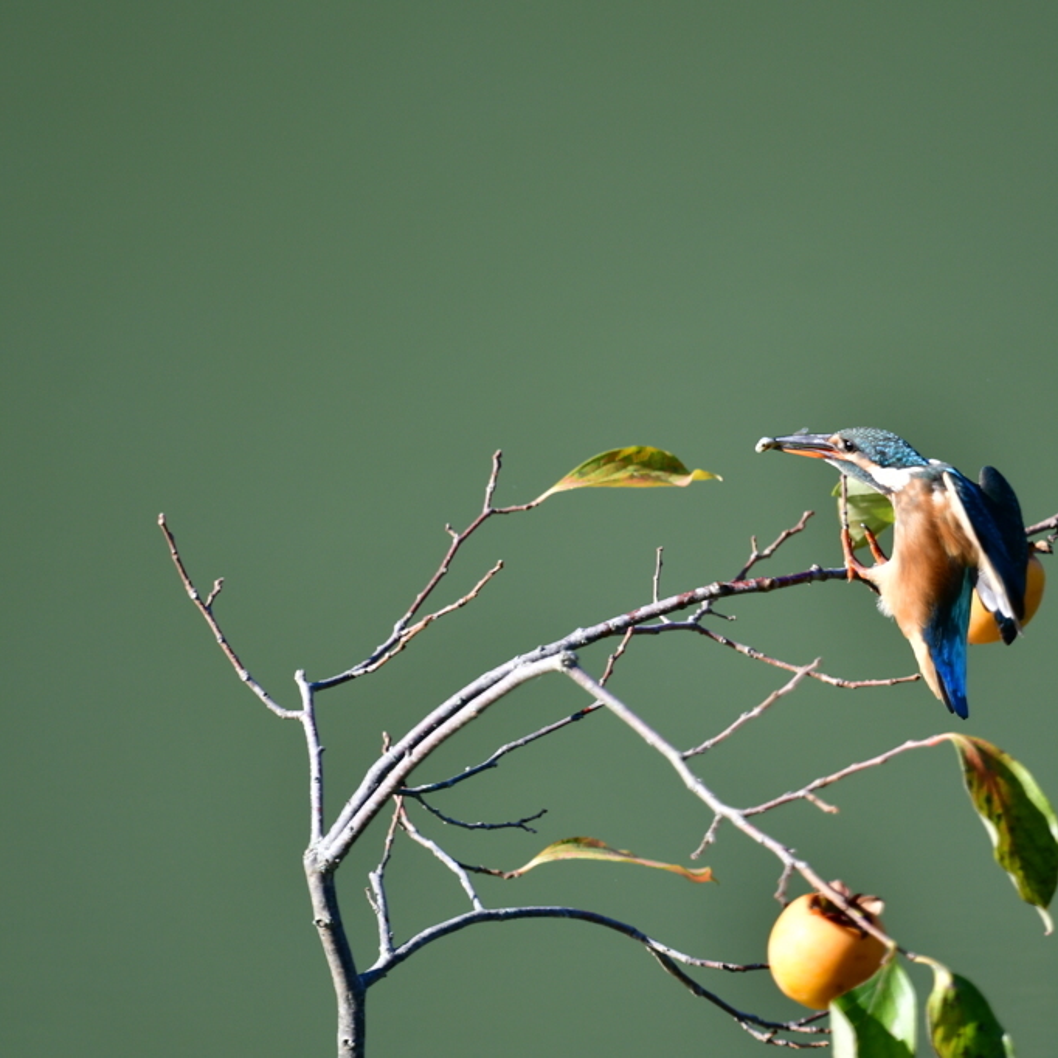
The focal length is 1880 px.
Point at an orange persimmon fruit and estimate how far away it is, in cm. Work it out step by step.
Position in the image: (824, 948)
Opposite edges: (777, 987), (880, 902)
Size in pixels = √((880 - 777)² + (987 - 902)²) = 134 px
True size ≈ 5.5 cm
Depth = focal length · true size / size in pixels = 1880 · 5.5 / 134 = 77.2 cm
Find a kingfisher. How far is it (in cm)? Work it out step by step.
Position in the image: (933, 545)
Opposite edges: (860, 427), (967, 714)
Size in pixels = √((967 - 860)² + (714 - 427)²) = 306 px
True size ≈ 13.5 cm
Depth = focal length · true size / size in pixels = 1880 · 13.5 / 306 = 82.9 cm
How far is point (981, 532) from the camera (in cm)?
81.1
